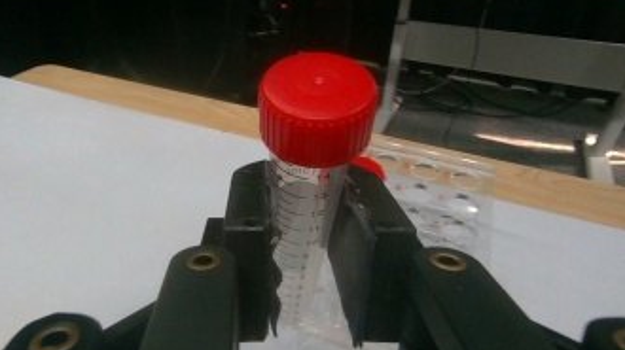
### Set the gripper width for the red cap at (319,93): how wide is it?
Approx. 17 millimetres.

